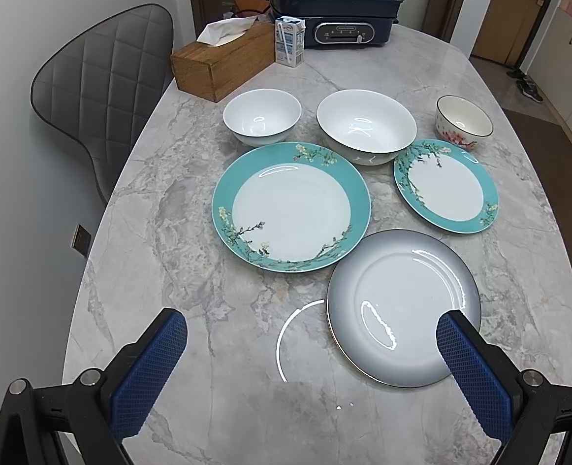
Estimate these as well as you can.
Quick one: depth of the large teal floral plate near column 290, row 207? (in centimetres) Don't use digits. forty-seven centimetres
Quick one: depth of the smaller teal floral plate near column 445, row 186? (in centimetres) Don't use digits. forty-nine centimetres
Quick one: depth of the small carton near column 290, row 41? (in centimetres) Don't use digits. sixty centimetres
Quick one: depth of the dark blue electric cooker near column 334, row 17? (in centimetres) Don't use digits. sixty-one centimetres
Quick one: depth of the surface at column 403, row 313? (in centimetres) Don't use digits. thirty-nine centimetres
Quick one: depth of the wooden tissue box near column 221, row 57? (in centimetres) Don't use digits. fifty-four centimetres
Camera distance of the small white bowl near column 262, row 116? (in centimetres) Don't use digits. fifty-four centimetres
I need to know: is the marble table near column 201, row 402 nearer the camera than the grey-rimmed plate near column 402, row 307 is? yes
